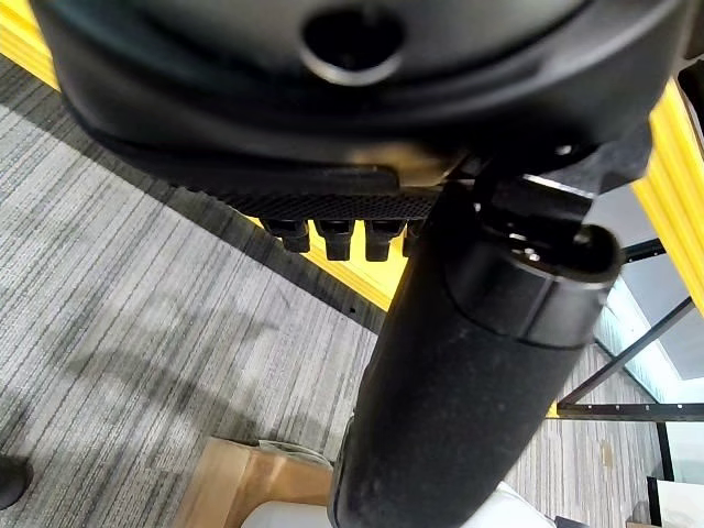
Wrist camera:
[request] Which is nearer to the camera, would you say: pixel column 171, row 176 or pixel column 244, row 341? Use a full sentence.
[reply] Pixel column 171, row 176 and pixel column 244, row 341 differ in depth, and the closer of them is pixel column 171, row 176.
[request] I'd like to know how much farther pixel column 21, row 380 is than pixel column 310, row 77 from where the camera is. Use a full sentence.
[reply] The camera's distance to pixel column 21, row 380 is greater than its distance to pixel column 310, row 77 by 13.2 in.
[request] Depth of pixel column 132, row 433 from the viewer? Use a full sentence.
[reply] Measured from the camera, pixel column 132, row 433 is 17.2 in away.
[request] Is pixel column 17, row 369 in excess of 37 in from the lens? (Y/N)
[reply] N
